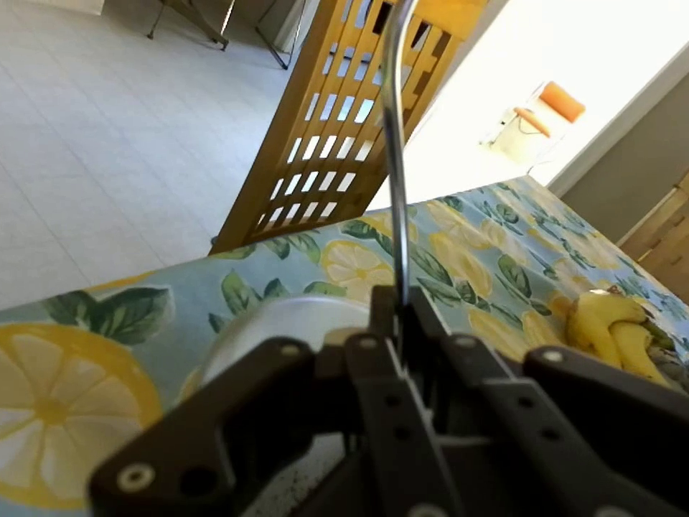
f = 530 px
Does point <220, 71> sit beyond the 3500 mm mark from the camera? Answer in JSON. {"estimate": false}
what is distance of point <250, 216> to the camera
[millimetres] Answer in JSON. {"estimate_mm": 739}
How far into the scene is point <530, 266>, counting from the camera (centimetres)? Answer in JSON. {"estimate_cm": 60.0}
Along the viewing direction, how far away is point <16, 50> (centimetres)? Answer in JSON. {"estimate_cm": 171.9}
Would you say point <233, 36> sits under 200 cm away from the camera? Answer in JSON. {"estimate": false}
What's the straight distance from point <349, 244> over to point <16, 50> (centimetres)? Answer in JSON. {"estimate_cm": 187.0}
